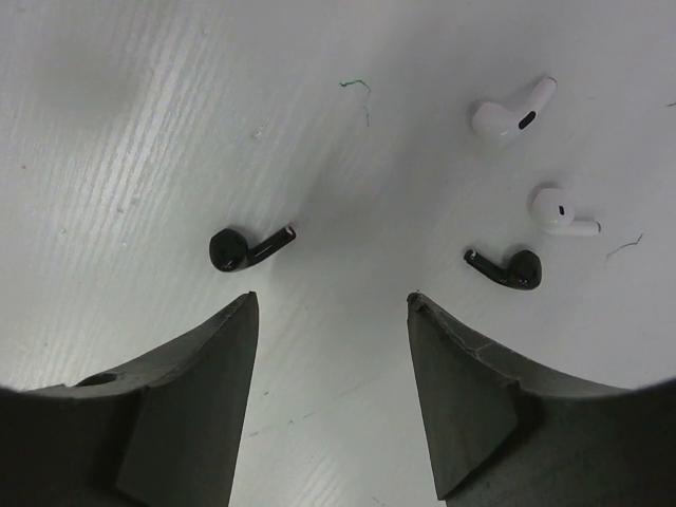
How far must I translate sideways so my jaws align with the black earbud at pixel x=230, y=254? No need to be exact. Around 0.04m to the left.
